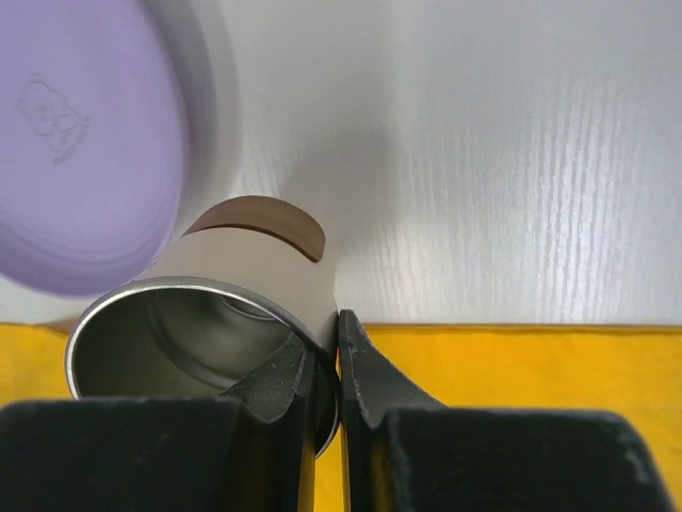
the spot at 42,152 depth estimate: 23.9 cm
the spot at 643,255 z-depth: 18.0 cm
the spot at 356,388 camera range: 8.1 cm
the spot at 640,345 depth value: 19.4 cm
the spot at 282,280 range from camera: 12.2 cm
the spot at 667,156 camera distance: 16.4 cm
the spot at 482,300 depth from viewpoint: 20.7 cm
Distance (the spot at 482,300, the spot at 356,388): 14.3 cm
